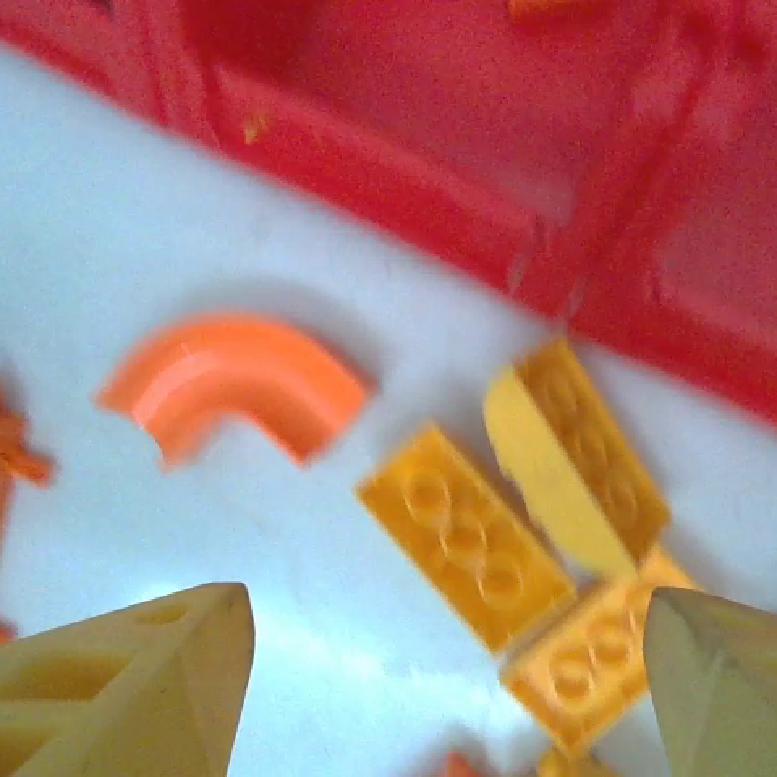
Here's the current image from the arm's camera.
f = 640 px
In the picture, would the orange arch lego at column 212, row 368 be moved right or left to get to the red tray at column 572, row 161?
right
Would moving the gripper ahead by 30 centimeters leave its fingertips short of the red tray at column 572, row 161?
no
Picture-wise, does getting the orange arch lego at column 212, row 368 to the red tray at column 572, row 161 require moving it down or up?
up
